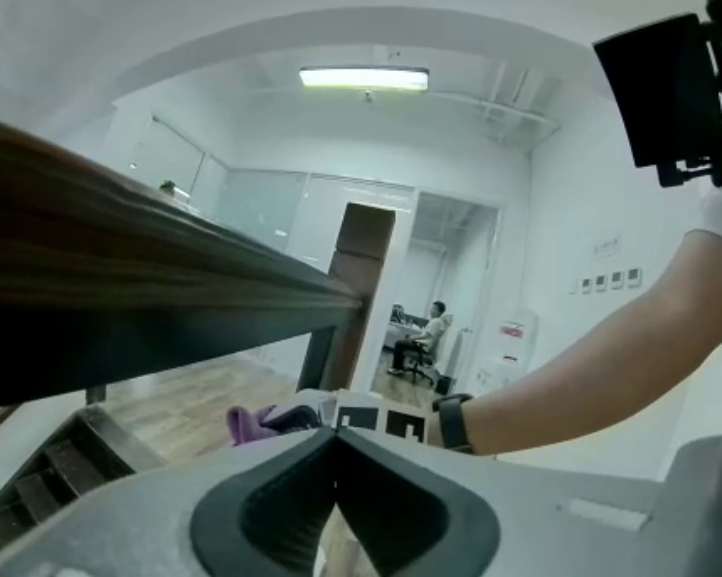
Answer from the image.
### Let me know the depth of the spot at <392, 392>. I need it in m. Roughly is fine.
~3.0 m

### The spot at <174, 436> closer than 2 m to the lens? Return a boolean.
true

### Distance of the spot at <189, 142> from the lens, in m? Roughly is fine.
~2.3 m

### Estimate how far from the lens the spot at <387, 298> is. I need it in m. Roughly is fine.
~2.5 m

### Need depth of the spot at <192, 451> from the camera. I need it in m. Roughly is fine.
~1.0 m

